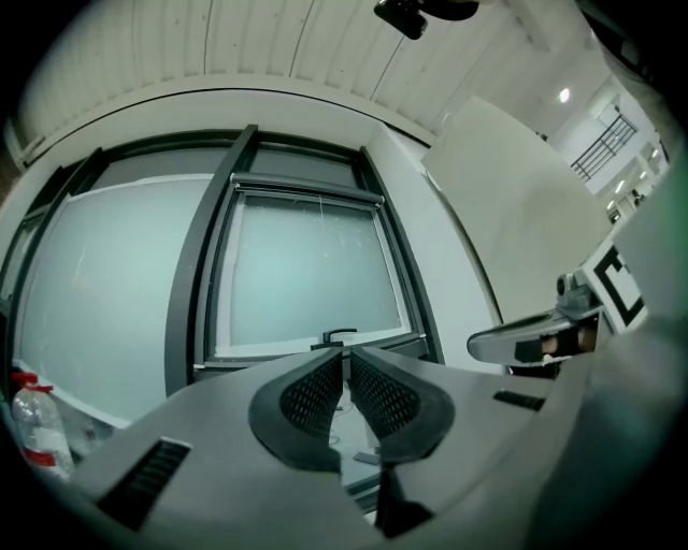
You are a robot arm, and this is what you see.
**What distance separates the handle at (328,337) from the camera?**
approx. 54.8 cm

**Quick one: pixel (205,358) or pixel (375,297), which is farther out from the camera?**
pixel (375,297)

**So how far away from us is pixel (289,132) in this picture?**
approx. 96.7 cm

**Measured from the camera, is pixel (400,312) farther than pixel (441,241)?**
yes

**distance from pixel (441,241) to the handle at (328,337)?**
approx. 59.2 cm

